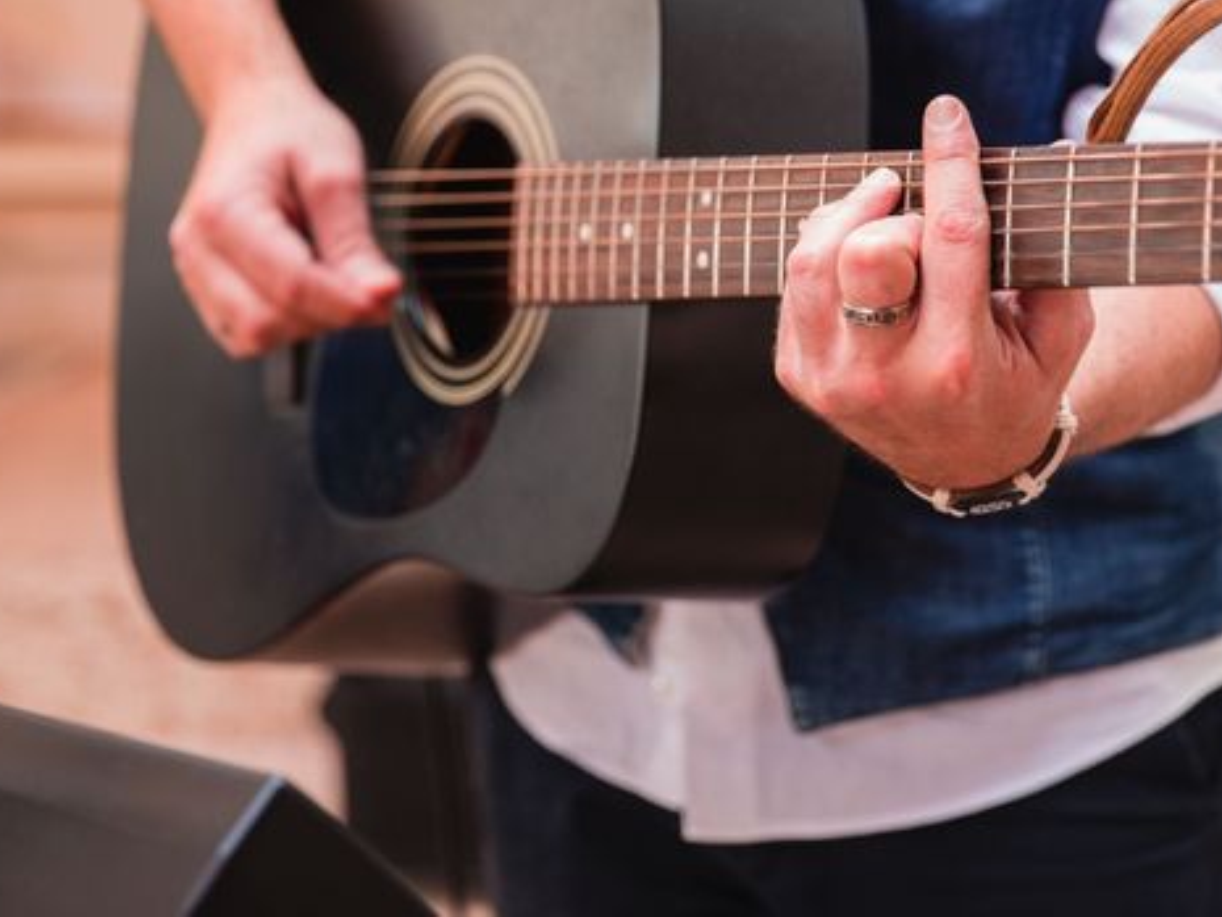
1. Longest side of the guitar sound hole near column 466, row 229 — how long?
0.14 m
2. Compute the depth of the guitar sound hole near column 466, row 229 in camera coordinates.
1.27 m
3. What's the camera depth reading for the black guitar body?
1.20 m
